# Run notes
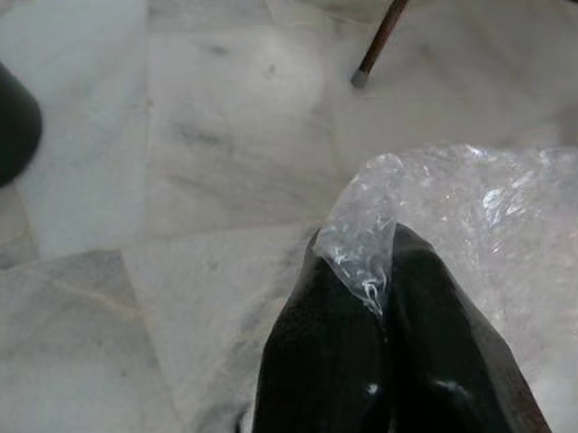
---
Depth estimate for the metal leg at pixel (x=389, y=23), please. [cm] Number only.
73.3
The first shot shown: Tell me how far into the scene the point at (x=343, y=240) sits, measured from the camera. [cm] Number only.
7.3
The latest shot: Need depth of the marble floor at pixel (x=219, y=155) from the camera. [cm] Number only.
75.0
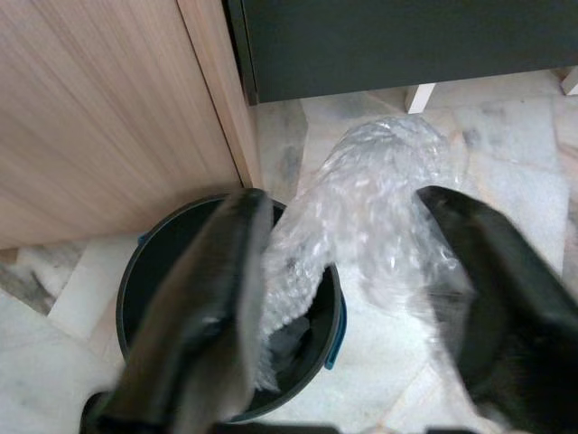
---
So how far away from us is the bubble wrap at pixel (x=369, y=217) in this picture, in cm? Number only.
11.0
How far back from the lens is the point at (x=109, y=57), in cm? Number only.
31.6
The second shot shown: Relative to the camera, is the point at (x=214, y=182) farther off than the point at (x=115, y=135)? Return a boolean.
true
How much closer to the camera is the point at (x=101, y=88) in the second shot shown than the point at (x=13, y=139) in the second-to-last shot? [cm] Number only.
39.1
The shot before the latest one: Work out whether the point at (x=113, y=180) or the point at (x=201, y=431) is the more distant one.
point at (x=113, y=180)
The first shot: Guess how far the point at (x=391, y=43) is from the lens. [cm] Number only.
80.9
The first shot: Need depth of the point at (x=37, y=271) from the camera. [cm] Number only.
71.6
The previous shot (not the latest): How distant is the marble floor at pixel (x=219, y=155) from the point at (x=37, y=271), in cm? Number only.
34.9
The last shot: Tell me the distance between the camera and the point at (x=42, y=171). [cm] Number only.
46.7
